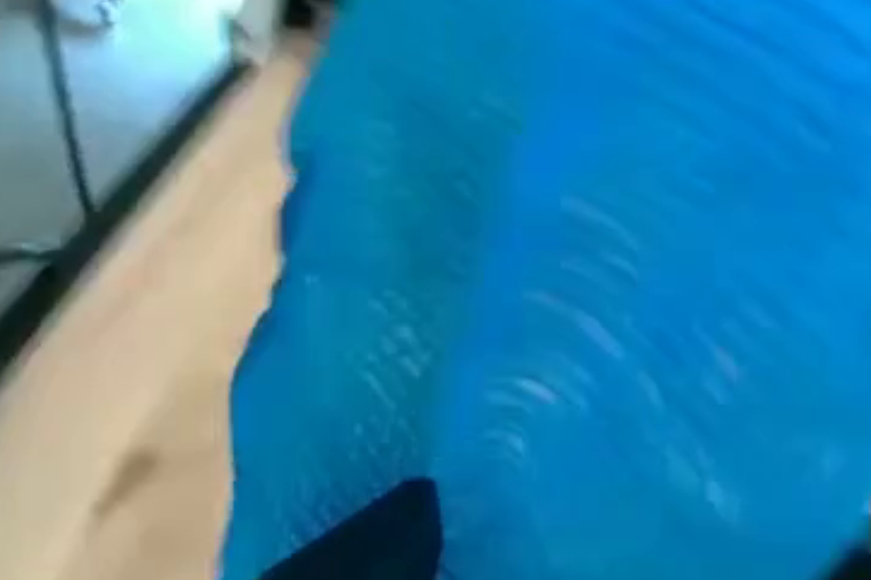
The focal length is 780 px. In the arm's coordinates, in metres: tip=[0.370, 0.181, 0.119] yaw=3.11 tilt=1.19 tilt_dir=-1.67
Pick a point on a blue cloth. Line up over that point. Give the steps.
Blue cloth: at (718, 181)
Going straight down, the gripper lands at: (611, 510)
Gap right in the image ~ 0.001 m
Gap up in the image ~ 0.005 m
Image right, in the arm's axes = (cos(yaw), sin(yaw)) = (cos(3.11), sin(3.11)) = (-1.000, 0.032)
Image up, in the arm's axes = (-sin(yaw), cos(yaw)) = (-0.032, -1.000)
Move = gap right * image right + gap up * image up = 0.001 * (-1.000, 0.032) + 0.005 * (-0.032, -1.000) = (-0.001, -0.005) m
Goal = tip + move = (0.370, 0.181) + (-0.001, -0.005) = (0.369, 0.176) m
Distance to move = sqrt((-0.001)**2 + (-0.005)**2) = 0.005 m
Lined up already (within 0.02 m)? 0.005 < 0.02, so yes
